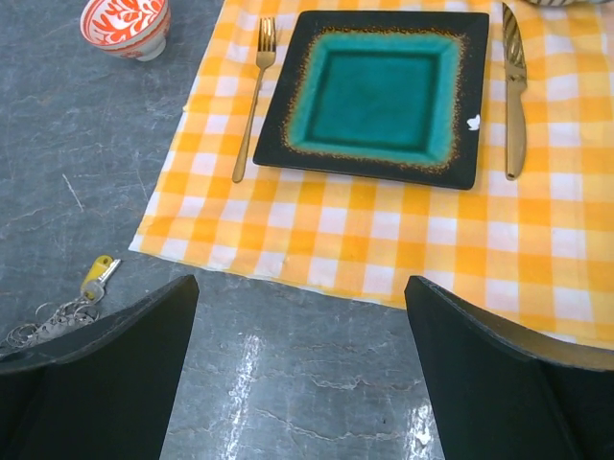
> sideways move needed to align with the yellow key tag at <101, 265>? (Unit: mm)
Left by 214 millimeters
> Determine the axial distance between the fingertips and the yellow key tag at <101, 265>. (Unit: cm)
15.0 centimeters
